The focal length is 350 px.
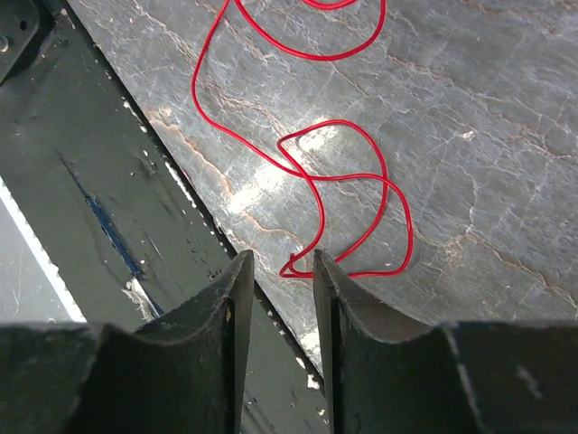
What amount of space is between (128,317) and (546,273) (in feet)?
0.72

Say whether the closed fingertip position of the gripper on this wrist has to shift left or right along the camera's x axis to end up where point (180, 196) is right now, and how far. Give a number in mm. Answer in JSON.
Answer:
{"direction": "left", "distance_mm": 59}

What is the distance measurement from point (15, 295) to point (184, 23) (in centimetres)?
22.2

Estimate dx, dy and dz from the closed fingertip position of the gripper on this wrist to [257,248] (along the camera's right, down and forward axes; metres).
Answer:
(-0.013, -0.002, 0.039)

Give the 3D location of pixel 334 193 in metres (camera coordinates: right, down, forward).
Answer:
(0.023, -0.011, 0.172)

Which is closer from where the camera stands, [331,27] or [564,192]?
[564,192]

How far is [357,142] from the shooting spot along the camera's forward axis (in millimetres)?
166

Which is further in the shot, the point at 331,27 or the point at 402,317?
the point at 331,27

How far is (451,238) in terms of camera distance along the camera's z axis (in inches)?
6.14

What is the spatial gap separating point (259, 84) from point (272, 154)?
36 millimetres

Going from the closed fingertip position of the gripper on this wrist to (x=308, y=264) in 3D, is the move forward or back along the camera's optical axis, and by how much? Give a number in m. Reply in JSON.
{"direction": "forward", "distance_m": 0.030}

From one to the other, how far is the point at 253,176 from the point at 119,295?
115 millimetres

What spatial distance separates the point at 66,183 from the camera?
0.23m

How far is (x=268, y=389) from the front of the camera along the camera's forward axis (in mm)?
192

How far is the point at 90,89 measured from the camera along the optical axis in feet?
0.70

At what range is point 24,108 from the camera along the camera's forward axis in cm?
23.1

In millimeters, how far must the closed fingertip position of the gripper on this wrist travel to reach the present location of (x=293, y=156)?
56

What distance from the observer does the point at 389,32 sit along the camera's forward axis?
15.7cm

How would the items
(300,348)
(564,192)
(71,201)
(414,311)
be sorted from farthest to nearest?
1. (71,201)
2. (300,348)
3. (414,311)
4. (564,192)

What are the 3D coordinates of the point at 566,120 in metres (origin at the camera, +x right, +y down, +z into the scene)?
(0.110, -0.038, 0.138)

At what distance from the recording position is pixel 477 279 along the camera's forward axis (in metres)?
0.15

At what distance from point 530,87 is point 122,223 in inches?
8.64

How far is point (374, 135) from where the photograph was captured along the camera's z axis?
0.16m

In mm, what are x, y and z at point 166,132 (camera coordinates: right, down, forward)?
(-69, -48, 201)

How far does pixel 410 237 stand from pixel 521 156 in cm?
5.5

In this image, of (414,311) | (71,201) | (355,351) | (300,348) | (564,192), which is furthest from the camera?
(71,201)
